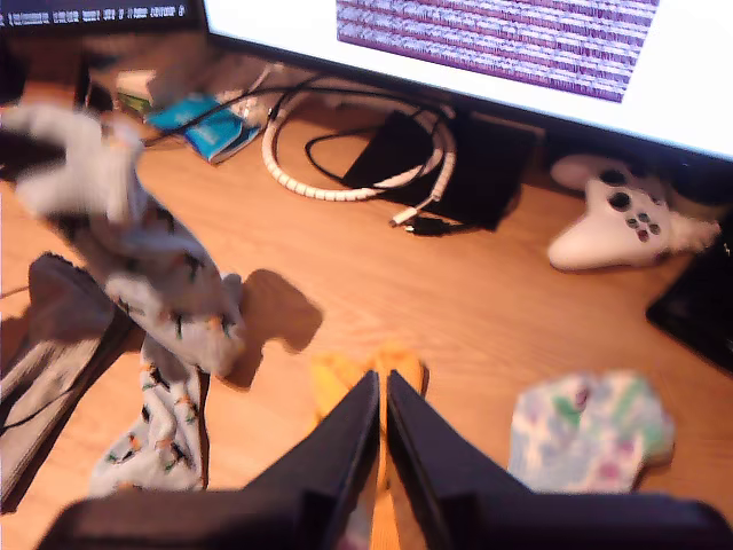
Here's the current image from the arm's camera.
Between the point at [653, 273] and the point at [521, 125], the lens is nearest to the point at [653, 273].
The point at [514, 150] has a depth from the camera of 0.607 metres.
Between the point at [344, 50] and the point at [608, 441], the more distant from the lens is the point at [344, 50].
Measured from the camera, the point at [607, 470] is 0.333 metres away.
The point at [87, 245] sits 0.307 metres from the camera.
